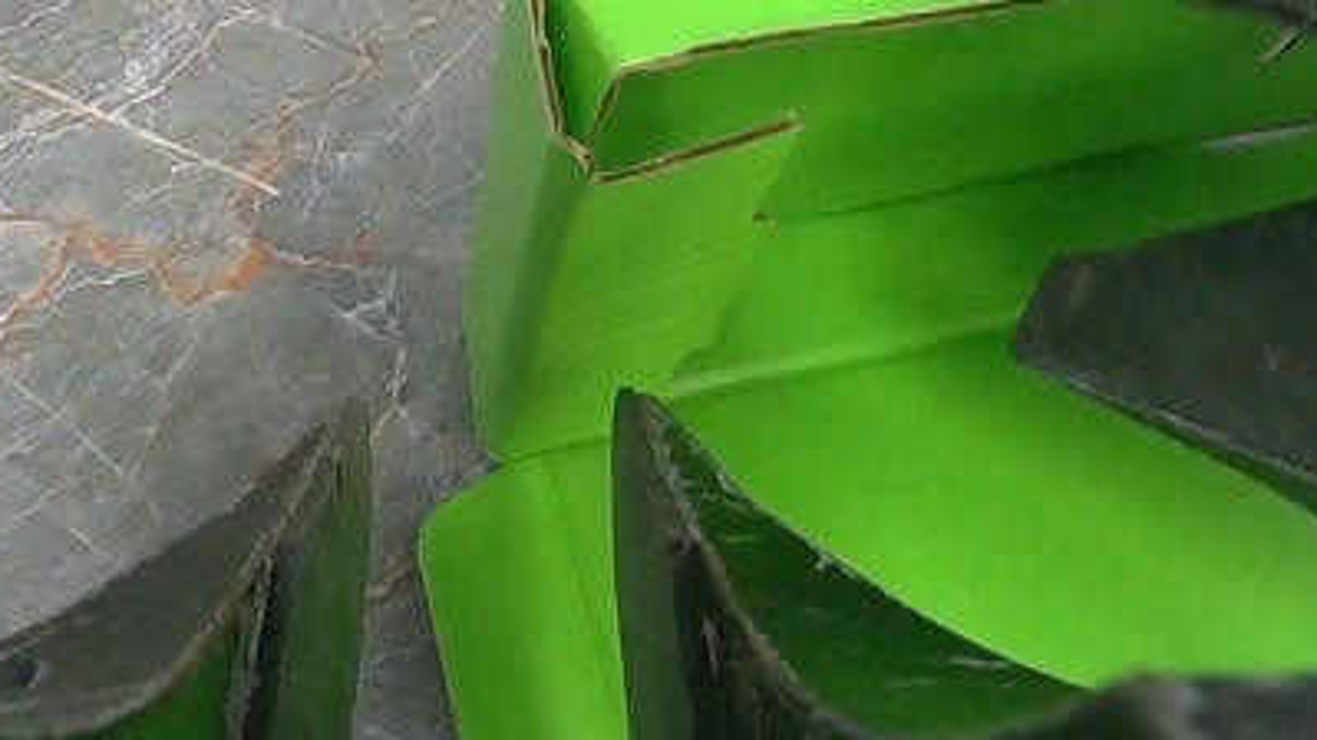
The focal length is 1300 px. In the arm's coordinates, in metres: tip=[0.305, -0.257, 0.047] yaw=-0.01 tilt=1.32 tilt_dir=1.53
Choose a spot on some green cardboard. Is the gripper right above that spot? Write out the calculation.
Green cardboard: at (843, 213)
Going straight down, the gripper lands at: (471, 501)
Error right in the image ≈ 0.048 m
Error up in the image ≈ 0.034 m
Image right, in the arm's axes = (cos(yaw), sin(yaw)) = (cos(-0.01), sin(-0.01)) = (1.000, -0.010)
Image up, in the arm's axes = (-sin(yaw), cos(yaw)) = (0.010, 1.000)
Move = error right * image right + error up * image up = 0.048 * (1.000, -0.010) + 0.034 * (0.010, 1.000) = (0.048, 0.034) m
Target = tip + move = (0.305, -0.257) + (0.048, 0.034) = (0.353, -0.223) m
Distance to move = sqrt(0.048^2 + 0.034^2) = 0.059 m
Lined up (within 0.02 m)? 0.059 >= 0.02, so no
